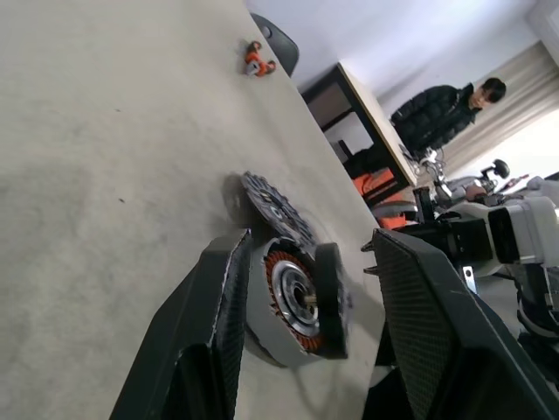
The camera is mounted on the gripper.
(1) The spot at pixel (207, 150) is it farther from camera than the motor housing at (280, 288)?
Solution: yes
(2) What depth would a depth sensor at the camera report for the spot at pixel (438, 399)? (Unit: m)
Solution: 0.065 meters
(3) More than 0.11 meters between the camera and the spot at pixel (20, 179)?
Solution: yes
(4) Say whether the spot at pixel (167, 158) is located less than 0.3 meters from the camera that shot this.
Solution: yes
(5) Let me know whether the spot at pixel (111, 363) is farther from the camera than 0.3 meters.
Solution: no
